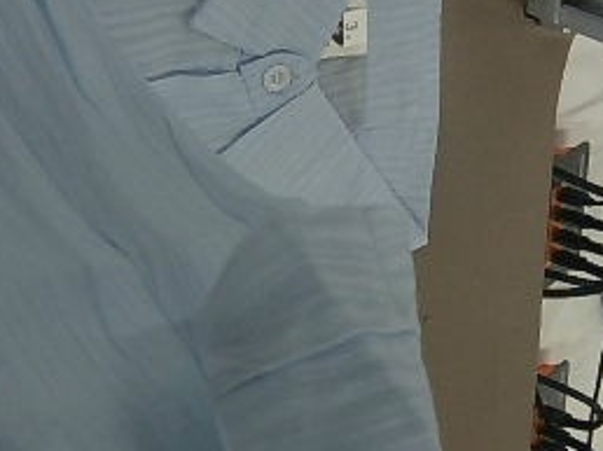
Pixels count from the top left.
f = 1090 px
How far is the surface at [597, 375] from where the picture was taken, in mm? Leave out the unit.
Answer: 824
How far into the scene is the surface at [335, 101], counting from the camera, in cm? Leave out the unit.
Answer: 47.3
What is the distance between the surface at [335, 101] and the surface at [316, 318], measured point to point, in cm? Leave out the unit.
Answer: 25.8
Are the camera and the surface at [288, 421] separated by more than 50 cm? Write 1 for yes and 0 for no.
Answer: 0
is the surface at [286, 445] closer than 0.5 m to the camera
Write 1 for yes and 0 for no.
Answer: 1
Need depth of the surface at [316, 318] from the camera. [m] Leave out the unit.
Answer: 0.226
